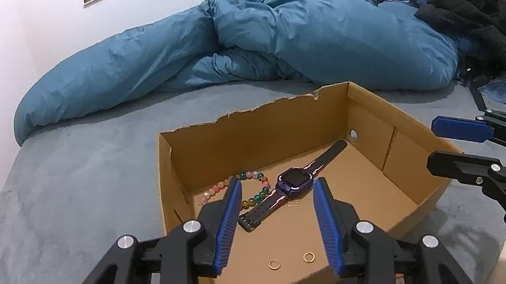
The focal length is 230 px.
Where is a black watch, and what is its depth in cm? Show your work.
Pixel: (295, 181)
Edge pixels: (284, 171), (301, 195)
Size in pixels = sqrt((301 - 284)**2 + (195 - 171)**2) = 29 px
True size ~ 4.2 cm
Distance = focal length * true size / size in pixels = 230 * 4.2 / 29 = 33.3 cm
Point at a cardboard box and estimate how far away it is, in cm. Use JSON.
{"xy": [381, 174], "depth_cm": 32.5}
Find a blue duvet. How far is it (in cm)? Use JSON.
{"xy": [263, 30], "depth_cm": 49.7}
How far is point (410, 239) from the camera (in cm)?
22.6
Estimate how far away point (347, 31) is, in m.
0.446
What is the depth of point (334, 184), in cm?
32.0
